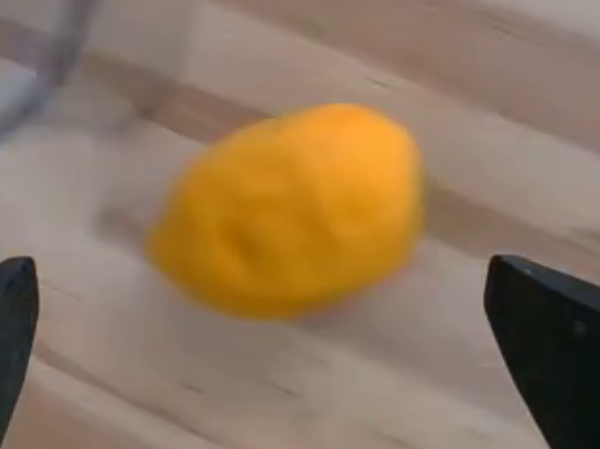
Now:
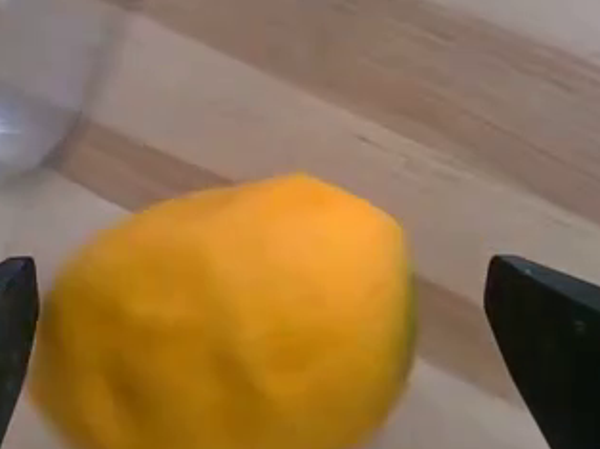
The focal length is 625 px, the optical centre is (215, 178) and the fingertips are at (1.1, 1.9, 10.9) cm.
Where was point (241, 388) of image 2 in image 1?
[320, 235]
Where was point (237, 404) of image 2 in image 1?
[316, 245]
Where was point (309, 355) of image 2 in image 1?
[362, 213]
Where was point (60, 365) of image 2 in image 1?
[191, 236]
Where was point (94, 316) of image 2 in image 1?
[215, 200]
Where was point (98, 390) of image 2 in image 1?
[221, 248]
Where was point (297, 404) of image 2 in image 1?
[356, 245]
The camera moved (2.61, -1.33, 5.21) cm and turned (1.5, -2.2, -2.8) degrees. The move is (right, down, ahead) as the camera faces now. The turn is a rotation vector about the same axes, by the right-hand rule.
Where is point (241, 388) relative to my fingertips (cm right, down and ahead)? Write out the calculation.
Match in image 1: (320, 235)
Lens distortion: small
With the camera's turn undone = (320, 235) rotated by (-1.5, 2.2, 2.8) degrees = (342, 258)
Shift in y = 258 - 388 = -130 px
Pixels from centre = 258 - 178 = 80 px
Depth = (focal length * move down - pixels from centre * move ahead) / shift = (625 * (-1.33) - 80 * 5.21) / (-130) = (-831.25 - 416.8) / (-130) = -1248.05 / (-130) = 9.6 cm
Right of the camera = (x - centre x) * depth / focal length = (241 - 215) * 9.6 / 625 = 0.4 cm
Down from the camera = (y - centre y) * depth / focal length = (388 - 178) * 9.6 / 625 = 3.2 cm
From the fingertips = (right, down, depth) - fingertips = (0.4, 3.2, 9.6) - (1.1, 1.9, 10.9) = (-0.7, 1.3, -1.3) cm
Between the fingers? yes
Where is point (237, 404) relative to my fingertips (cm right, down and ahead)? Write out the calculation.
Match in image 1: (316, 245)
Lens distortion: small
With the camera's turn undone = (316, 245) rotated by (-1.5, 2.2, 2.8) degrees = (337, 268)
Shift in y = 268 - 404 = -136 px
Pixels from centre = 268 - 178 = 90 px
Depth = (focal length * move down - pixels from centre * move ahead) / shift = (625 * (-1.33) - 90 * 5.21) / (-136) = (-831.25 - 468.9) / (-136) = -1300.15 / (-136) = 9.6 cm
Right of the camera = (x - centre x) * depth / focal length = (237 - 215) * 9.6 / 625 = 0.3 cm
Down from the camera = (y - centre y) * depth / focal length = (404 - 178) * 9.6 / 625 = 3.5 cm
From the fingertips = (right, down, depth) - fingertips = (0.3, 3.5, 9.6) - (1.1, 1.9, 10.9) = (-0.8, 1.6, -1.3) cm
Between the fingers? maybe
